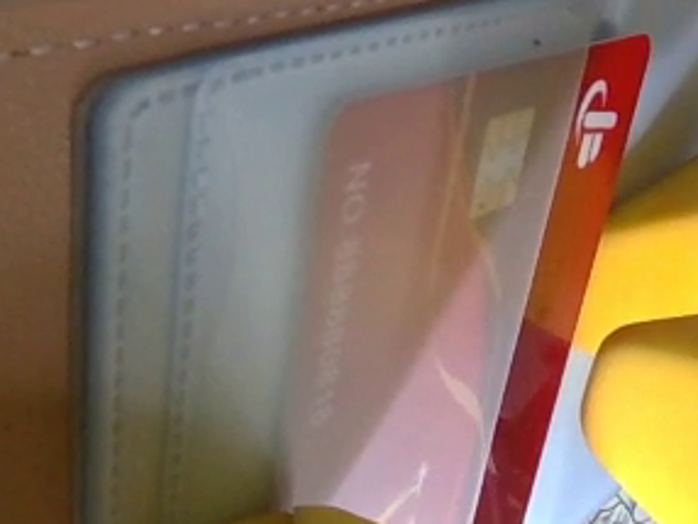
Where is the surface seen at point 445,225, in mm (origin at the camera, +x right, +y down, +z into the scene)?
(9, -4, 95)

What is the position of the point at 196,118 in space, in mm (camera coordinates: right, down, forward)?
(-11, -10, 65)

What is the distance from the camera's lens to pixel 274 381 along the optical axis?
0.085m

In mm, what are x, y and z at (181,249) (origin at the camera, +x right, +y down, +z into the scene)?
(-12, -1, 69)

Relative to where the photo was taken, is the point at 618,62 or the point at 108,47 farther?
the point at 618,62

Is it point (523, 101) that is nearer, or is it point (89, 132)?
point (89, 132)

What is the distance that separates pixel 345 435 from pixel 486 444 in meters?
0.032

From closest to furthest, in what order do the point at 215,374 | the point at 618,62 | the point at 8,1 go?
the point at 8,1 → the point at 215,374 → the point at 618,62

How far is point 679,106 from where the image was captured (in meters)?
0.136

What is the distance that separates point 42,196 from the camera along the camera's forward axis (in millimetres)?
61

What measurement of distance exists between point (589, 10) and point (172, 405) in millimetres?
61

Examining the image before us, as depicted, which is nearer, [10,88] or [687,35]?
[10,88]

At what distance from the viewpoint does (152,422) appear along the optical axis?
0.247ft

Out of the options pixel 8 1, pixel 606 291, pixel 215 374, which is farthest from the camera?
pixel 606 291

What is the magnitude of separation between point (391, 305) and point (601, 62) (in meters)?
0.037

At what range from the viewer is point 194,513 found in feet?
0.276

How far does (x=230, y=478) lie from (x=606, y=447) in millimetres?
45

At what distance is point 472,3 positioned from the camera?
0.283 feet

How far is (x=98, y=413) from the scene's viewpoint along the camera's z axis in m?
0.071

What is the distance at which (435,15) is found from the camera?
81 mm

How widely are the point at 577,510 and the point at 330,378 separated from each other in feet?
0.309

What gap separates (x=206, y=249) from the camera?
0.072 metres
